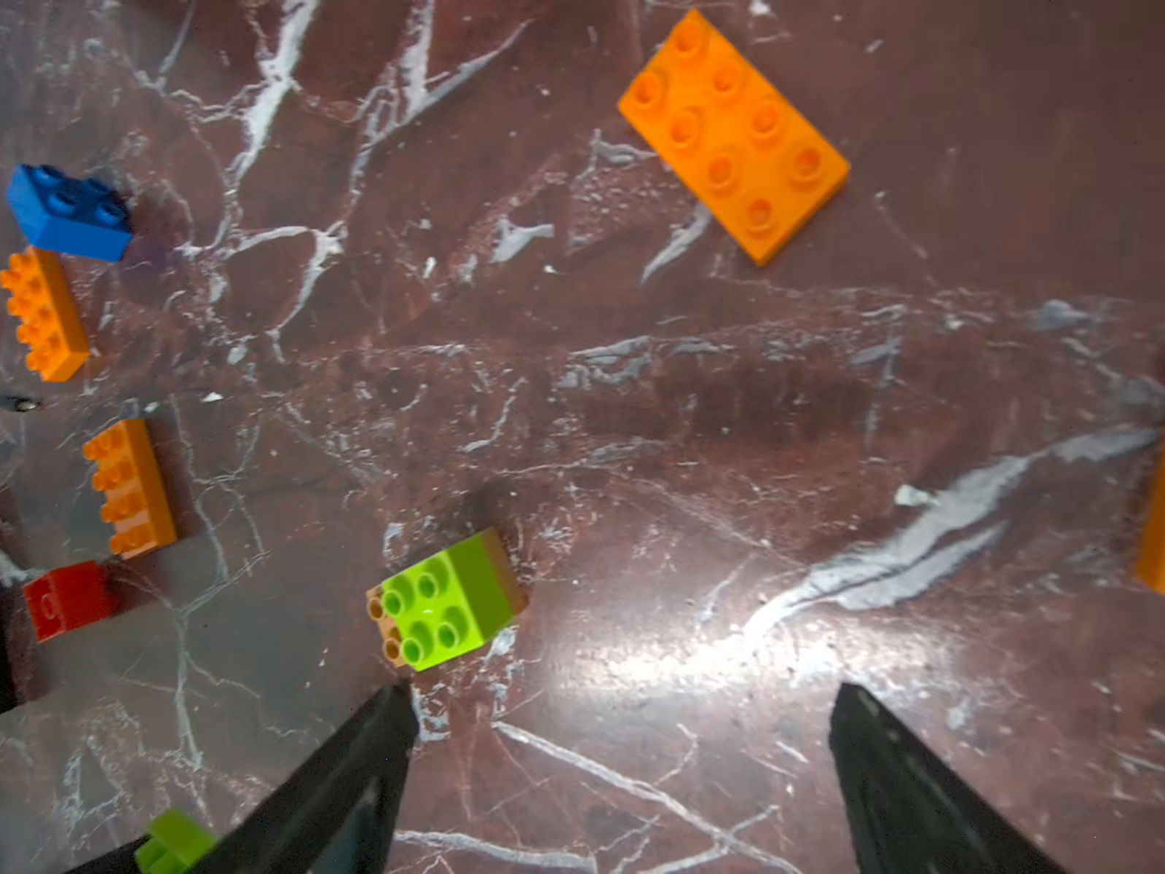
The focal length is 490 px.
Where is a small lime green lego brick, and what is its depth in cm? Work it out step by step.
Location: (452, 599)
Opposite edges: (431, 557), (475, 648)
Size in the image = √((475 − 431)² + (648 − 557)²) = 101 px
Real size ≈ 3.1 cm
Distance = focal length × real size / size in the image = 490 × 3.1 / 101 = 15.0 cm
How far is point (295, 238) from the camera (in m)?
0.214
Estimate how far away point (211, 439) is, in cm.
24.3
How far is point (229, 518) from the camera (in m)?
0.244
